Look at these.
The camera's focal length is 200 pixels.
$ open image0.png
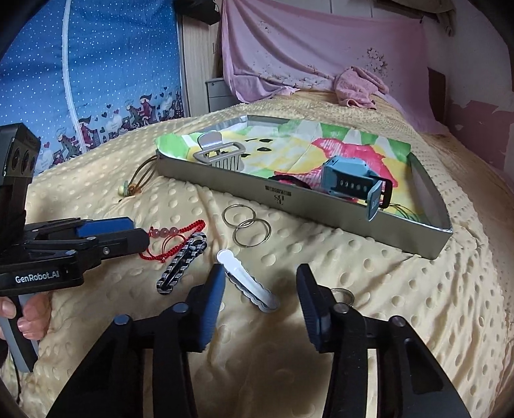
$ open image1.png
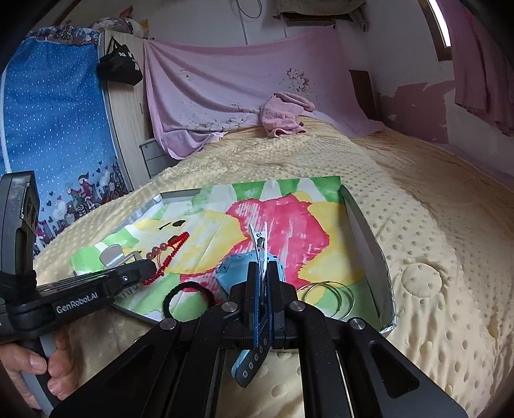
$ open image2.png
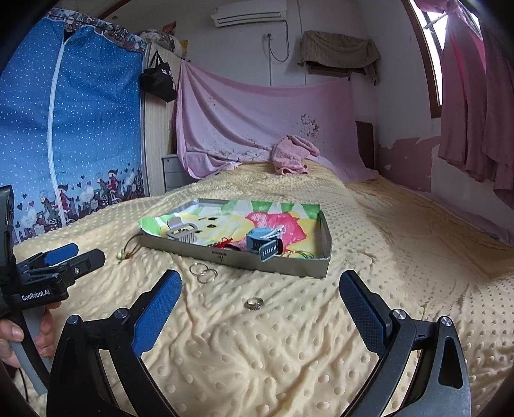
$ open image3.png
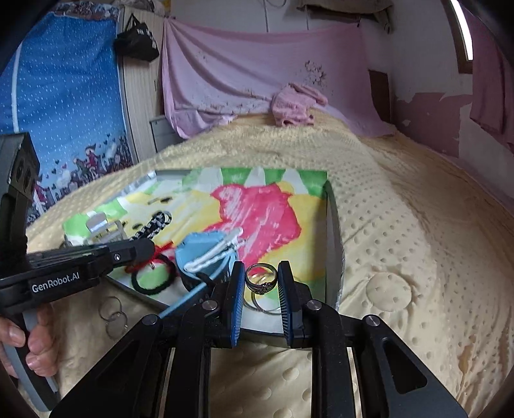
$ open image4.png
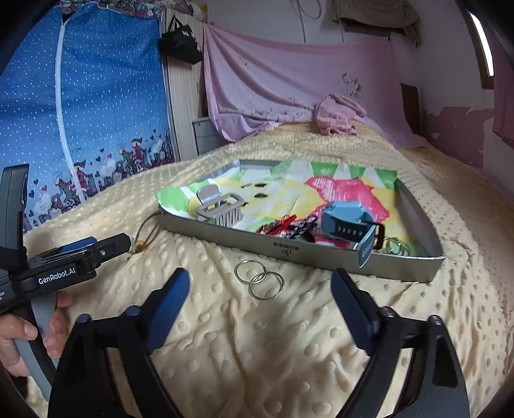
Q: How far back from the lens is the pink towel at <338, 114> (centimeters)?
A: 101.0
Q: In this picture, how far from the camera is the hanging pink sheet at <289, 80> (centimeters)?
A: 130.8
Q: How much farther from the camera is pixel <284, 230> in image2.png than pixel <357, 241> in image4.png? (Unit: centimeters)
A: 27.0
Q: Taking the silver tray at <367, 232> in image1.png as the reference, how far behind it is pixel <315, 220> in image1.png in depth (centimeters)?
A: 7.6
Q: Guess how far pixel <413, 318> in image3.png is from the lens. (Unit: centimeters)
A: 11.1
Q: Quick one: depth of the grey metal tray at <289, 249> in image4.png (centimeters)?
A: 17.6
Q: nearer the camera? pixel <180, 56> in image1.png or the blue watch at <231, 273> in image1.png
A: blue watch at <231, 273> in image1.png
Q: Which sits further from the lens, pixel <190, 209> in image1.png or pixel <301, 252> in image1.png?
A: pixel <190, 209> in image1.png
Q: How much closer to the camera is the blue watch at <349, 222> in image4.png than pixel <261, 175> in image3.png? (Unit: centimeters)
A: 14.9
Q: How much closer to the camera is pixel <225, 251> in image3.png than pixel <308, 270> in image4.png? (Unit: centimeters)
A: 2.5
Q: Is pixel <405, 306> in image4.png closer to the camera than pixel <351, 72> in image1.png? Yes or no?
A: Yes.
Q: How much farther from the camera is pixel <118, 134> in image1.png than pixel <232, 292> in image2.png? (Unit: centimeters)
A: 77.7
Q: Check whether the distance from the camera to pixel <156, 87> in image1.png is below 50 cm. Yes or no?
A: No.
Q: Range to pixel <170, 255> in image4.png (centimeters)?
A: 19.9
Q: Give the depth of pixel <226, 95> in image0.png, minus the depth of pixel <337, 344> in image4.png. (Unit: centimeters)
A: 120.2
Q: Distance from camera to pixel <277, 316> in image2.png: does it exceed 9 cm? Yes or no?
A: Yes.
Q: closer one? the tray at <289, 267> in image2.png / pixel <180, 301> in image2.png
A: pixel <180, 301> in image2.png
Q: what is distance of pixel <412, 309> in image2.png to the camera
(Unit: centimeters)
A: 19.0
